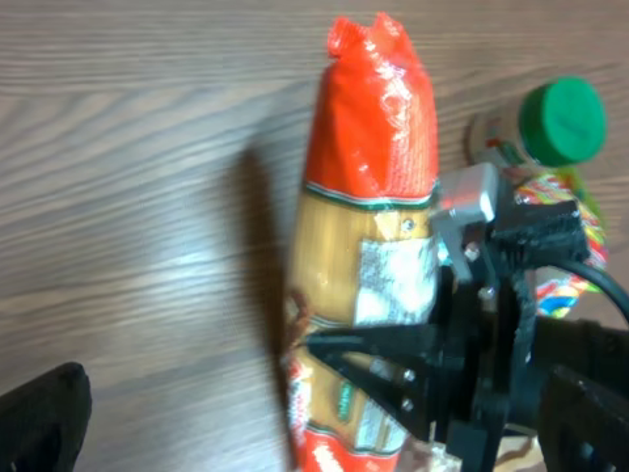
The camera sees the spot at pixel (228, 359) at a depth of 30.2 cm.
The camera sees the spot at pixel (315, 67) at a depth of 34.0 cm.
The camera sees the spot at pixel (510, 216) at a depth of 16.9 cm.
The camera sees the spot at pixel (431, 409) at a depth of 19.8 cm.
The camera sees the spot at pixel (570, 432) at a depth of 8.2 cm.
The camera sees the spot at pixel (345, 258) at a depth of 19.9 cm.
